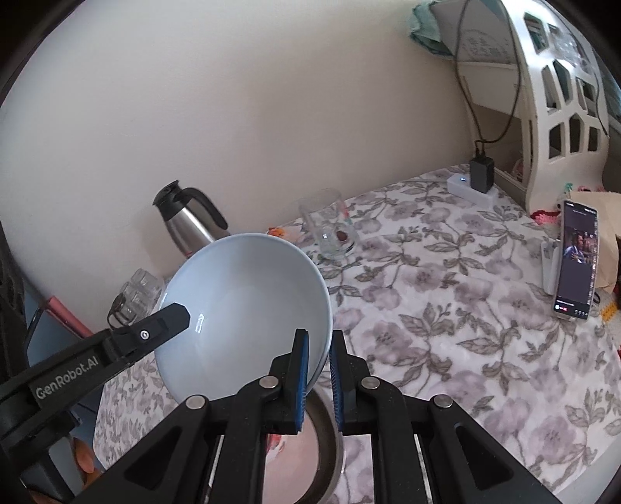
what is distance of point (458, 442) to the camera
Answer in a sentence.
The distance between the camera and point (458, 442) comes out to 4.4 cm.
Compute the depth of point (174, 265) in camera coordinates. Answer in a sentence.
The distance from the camera to point (174, 265) is 74.2 cm.
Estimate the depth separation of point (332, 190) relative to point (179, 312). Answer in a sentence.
The additional distance from the camera to point (332, 190), beyond point (179, 312), is 28.4 cm.
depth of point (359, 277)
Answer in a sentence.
Point (359, 277) sits 40.3 cm from the camera.
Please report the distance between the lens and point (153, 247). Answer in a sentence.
Along the camera's viewing axis, point (153, 247) is 68.5 cm out.
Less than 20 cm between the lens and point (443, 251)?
nope
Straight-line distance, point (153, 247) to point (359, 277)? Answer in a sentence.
From point (153, 247) to point (359, 277) it is 69.8 cm.
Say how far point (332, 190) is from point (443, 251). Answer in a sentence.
The Euclidean distance from point (332, 190) to point (443, 251) measures 22.6 cm.
